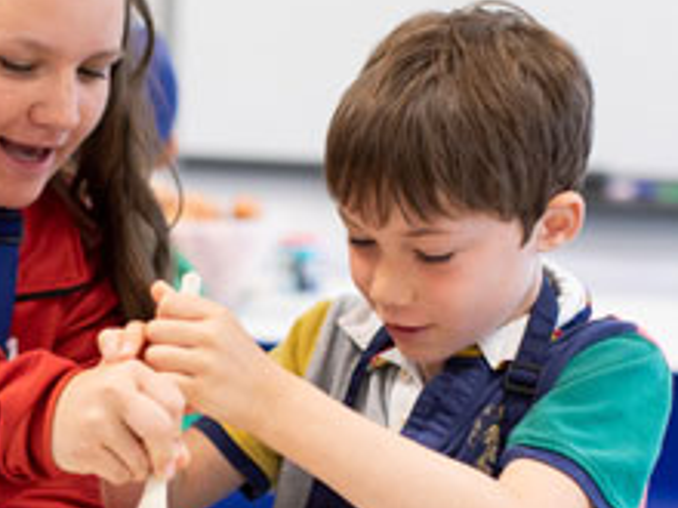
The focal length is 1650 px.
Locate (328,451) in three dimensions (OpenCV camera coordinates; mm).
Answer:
(-8, 152, 1270)

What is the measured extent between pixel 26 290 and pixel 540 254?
0.49m

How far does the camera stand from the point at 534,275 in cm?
148

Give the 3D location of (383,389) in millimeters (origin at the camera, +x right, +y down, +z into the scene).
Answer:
(41, 125, 1533)

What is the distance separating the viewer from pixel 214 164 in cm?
412

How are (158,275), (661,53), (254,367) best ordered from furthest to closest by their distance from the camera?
(661,53)
(158,275)
(254,367)

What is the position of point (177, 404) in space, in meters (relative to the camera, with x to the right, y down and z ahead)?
(-0.12, 0.11, 1.20)

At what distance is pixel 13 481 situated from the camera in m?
1.26

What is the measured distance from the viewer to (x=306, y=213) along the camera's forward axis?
4077 mm

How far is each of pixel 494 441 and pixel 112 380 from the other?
39 centimetres

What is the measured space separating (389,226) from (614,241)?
254 cm

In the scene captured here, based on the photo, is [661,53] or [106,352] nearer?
[106,352]

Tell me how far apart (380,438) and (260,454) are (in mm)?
240

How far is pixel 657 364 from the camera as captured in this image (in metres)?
1.41

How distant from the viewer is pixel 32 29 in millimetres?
1416

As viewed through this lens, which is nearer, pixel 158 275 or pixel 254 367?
pixel 254 367

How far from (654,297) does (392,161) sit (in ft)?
8.29

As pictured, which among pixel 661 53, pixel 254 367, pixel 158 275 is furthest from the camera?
pixel 661 53

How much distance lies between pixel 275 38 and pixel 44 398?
9.41 feet

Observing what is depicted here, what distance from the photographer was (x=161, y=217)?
1.67 metres

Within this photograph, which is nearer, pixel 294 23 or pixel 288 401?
pixel 288 401

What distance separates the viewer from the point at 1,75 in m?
1.43

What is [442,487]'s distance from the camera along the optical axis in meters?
1.26
